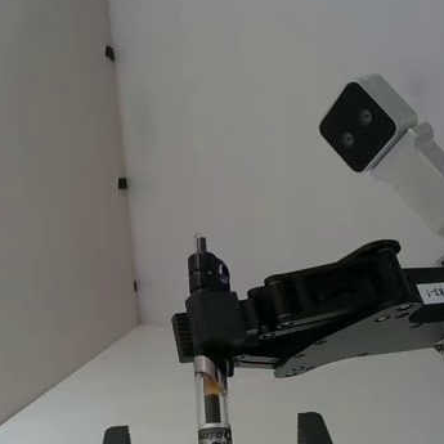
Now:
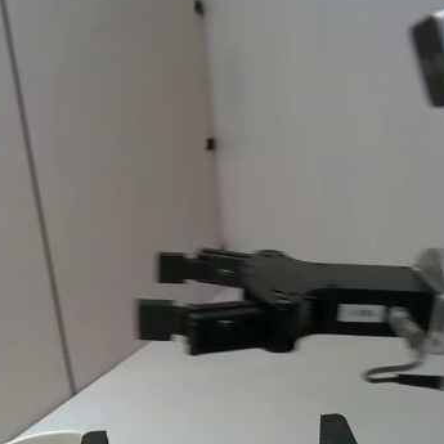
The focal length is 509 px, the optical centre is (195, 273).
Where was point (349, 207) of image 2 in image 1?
[256, 245]
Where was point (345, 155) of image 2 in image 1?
[251, 196]
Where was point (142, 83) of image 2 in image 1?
[53, 123]
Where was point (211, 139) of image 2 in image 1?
[123, 178]
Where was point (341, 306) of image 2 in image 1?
moved
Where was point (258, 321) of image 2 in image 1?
moved
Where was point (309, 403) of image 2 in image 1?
hidden
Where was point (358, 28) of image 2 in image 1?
[259, 81]
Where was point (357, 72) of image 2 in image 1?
[259, 120]
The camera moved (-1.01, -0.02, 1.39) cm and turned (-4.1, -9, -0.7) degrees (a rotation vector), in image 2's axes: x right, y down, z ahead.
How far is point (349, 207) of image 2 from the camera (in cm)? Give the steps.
Same point in image 1: (256, 245)
Lens distortion: small
Without the rotation = (256, 245) rotated by (4.1, 9, 0.7) degrees = (341, 208)
Shift in x = 341 − 349 = -8 px, too small to triangulate
Depth ≈ 78.9 cm
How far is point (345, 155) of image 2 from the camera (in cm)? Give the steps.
Same point in image 1: (251, 196)
Lens distortion: small
Without the rotation = (251, 196) rotated by (4.1, 9, 0.7) degrees = (337, 156)
Shift in x = 337 − 345 = -8 px, too small to triangulate
Depth ≈ 76.6 cm
